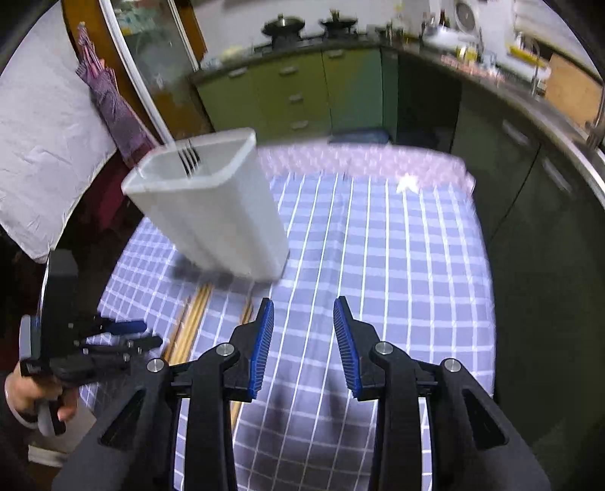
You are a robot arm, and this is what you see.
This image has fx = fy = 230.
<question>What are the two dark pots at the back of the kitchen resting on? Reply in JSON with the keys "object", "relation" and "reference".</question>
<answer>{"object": "two dark pots", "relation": "on", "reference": "stove"}</answer>
<question>Range to the fork @ (188, 160)? Use a full sentence.</question>
<answer>The range from the camera to the fork @ (188, 160) is 20.3 cm.</answer>
<question>Give the depth of the table @ (378, 234) relative to the camera. Use a full sentence.</question>
<answer>The distance between the lens and the table @ (378, 234) is 28.3 cm.</answer>
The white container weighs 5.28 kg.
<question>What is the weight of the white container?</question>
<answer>The white container weighs 5.28 kg.</answer>
<question>Find the distance between the table @ (378, 234) and the fork @ (188, 160). Use a full sentence.</question>
<answer>The vector from the table @ (378, 234) to the fork @ (188, 160) has a length of 23.6 cm.</answer>
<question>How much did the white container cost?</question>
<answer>The photo doesn't show what the white container cost, so I can't tell.</answer>
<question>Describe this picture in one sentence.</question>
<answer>Black gripper fingers with blue pads reach over a checked cloth in a kitchen with green cabinets, where a tilted white container and some thin wooden sticks can be seen, while a hand holds another gripper at the left.</answer>
